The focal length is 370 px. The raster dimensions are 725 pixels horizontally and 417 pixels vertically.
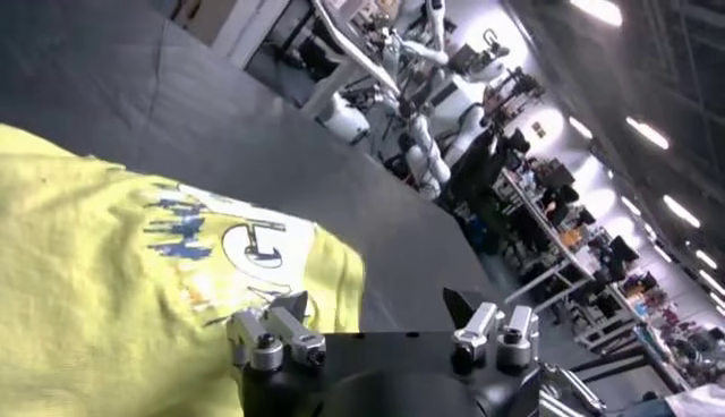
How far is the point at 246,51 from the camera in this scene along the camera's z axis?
1.097m

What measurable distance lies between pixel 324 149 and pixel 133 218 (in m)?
0.381

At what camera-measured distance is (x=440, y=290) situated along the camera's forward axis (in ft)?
1.788

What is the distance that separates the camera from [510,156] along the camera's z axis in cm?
365.3

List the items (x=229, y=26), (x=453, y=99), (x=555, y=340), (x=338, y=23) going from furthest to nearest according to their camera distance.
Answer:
(x=555, y=340), (x=453, y=99), (x=338, y=23), (x=229, y=26)

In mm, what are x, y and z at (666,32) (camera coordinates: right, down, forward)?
(3376, -1969, 4098)

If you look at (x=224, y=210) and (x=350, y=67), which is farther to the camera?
(x=350, y=67)

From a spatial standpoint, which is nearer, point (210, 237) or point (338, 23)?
point (210, 237)

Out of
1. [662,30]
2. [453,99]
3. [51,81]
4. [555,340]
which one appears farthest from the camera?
[662,30]

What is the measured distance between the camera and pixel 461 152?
1957 mm

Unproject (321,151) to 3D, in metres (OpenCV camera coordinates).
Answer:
(-0.061, -0.086, 0.548)

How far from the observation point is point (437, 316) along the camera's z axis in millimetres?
486

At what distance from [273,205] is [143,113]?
0.456ft

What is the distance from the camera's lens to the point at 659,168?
17.437 feet

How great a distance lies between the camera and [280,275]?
0.880ft

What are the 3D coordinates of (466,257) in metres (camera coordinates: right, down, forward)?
(0.203, 0.094, 0.732)

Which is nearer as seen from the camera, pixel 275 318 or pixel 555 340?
pixel 275 318

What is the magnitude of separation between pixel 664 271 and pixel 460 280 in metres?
6.005

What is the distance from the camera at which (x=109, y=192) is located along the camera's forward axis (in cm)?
19.8

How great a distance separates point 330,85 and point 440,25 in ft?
4.866

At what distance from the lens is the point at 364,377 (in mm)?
139

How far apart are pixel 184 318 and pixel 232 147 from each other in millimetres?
239

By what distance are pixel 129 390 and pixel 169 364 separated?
0.018 m
